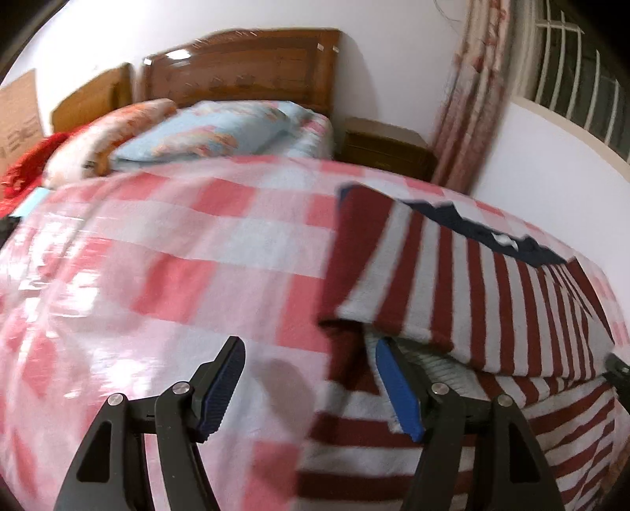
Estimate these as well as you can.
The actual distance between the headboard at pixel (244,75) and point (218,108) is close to 62 centimeters.
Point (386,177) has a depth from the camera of 31 centimeters.
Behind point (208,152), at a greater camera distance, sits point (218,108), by 25 centimeters.
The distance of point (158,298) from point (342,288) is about 14 centimeters.
